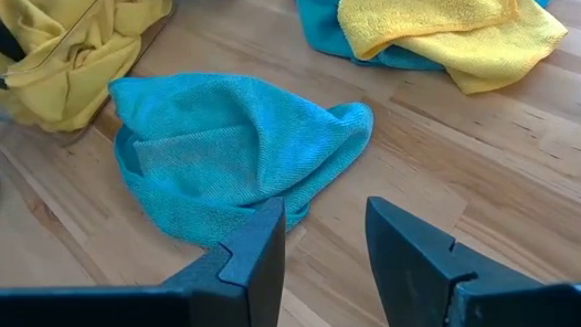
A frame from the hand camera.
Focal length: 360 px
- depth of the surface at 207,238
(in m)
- In camera coordinates, the surface at 207,238 has a depth of 0.291 meters.
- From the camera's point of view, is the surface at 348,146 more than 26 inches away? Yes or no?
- No.
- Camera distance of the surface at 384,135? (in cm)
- The surface at 384,135 lies at roughly 29.8 centimeters from the camera.
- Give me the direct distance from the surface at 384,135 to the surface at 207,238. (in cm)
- The segment joining the surface at 384,135 and the surface at 207,238 has a length of 16.8 centimeters.
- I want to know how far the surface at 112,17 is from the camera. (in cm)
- From the lens, the surface at 112,17 is about 38.5 centimeters away.
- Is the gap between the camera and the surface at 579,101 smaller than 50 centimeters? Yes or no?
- Yes.
